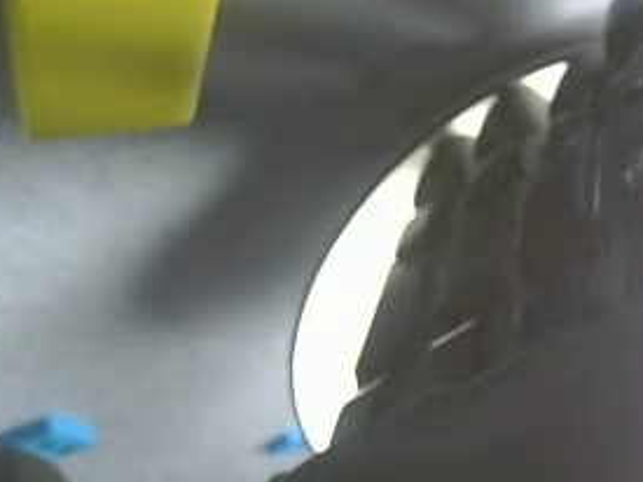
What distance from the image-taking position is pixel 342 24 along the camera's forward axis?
159 millimetres

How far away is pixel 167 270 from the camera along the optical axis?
23.6cm

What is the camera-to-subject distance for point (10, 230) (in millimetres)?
188

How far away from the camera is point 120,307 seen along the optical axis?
0.25 metres

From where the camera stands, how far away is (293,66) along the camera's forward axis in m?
0.17

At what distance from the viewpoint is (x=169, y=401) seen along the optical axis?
36.7 cm

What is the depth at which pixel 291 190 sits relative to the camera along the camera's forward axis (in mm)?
216

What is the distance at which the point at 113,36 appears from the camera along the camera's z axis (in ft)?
0.39
